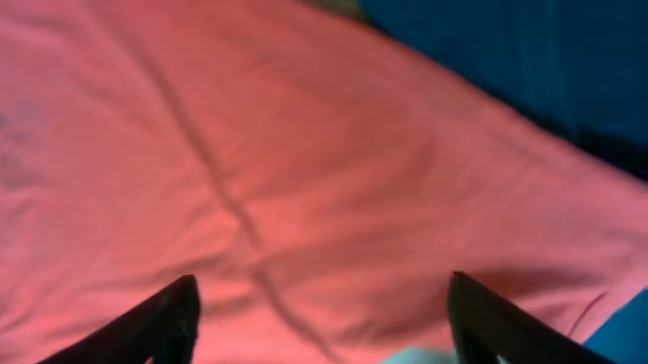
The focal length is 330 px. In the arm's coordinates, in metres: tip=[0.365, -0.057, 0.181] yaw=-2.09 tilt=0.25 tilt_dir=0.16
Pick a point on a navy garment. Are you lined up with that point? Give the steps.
Navy garment: at (552, 54)
Where the gripper would land: (358, 169)
Offset right in the picture ≈ 0.132 m
Offset up in the picture ≈ 0.090 m
Picture right, in the arm's axes = (cos(yaw), sin(yaw)) = (cos(-2.09), sin(-2.09)) = (-0.496, -0.868)
Picture up, in the arm's axes = (-sin(yaw), cos(yaw)) = (0.868, -0.496)
Move = offset right × picture right + offset up × picture up = 0.132 × (-0.496, -0.868) + 0.090 × (0.868, -0.496) = (0.013, -0.159) m
Target = tip + move = (0.365, -0.057) + (0.013, -0.159) = (0.378, -0.216) m
Length of the move = √(0.013² + (-0.159)²) = 0.160 m
Lined up (within 0.02 m)? 0.160 ≥ 0.02, so no
